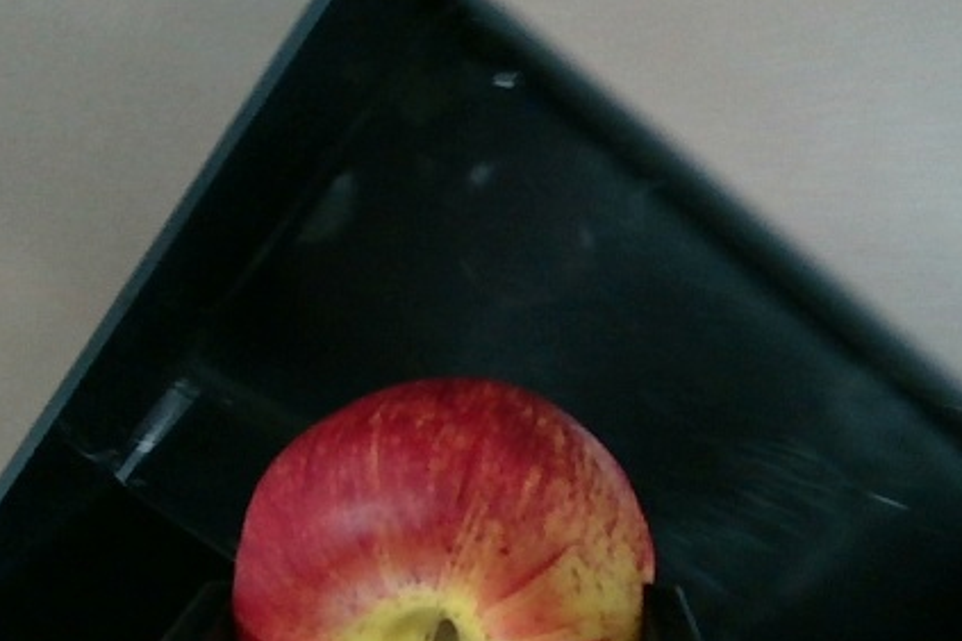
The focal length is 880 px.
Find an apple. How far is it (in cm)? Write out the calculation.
Pixel: (446, 567)
Endpoints: (235, 601), (640, 601)
Apparent size = 640 - 235 = 405 px
True size: about 6.5 cm
Depth = focal length * true size / apparent size = 880 * 6.5 / 405 = 14.1 cm
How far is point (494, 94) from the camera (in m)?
0.284
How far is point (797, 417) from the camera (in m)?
0.309
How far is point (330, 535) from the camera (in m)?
0.134
